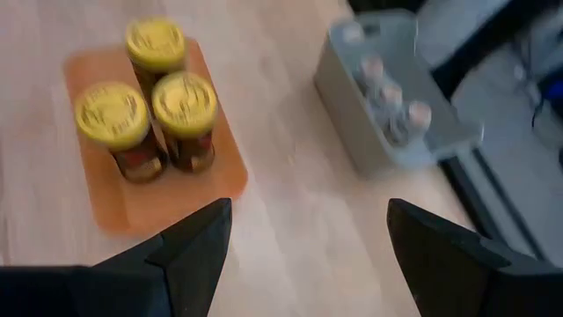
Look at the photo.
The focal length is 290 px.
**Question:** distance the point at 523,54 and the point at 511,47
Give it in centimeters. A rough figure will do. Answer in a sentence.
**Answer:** The distance is about 10 centimetres.

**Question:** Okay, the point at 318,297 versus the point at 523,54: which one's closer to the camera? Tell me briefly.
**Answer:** Closer: the point at 318,297

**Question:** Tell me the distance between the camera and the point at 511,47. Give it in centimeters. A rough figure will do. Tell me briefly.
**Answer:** Estimated at 203 centimetres.

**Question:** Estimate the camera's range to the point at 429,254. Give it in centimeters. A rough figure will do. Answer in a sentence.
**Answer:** It's 8 centimetres away.

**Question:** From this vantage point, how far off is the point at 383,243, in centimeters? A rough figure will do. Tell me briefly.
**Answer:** About 33 centimetres.

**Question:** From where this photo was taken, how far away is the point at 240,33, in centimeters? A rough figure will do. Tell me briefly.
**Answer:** Depth: 41 centimetres.

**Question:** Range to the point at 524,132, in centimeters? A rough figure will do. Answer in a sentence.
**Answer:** It's roughly 171 centimetres from the lens.

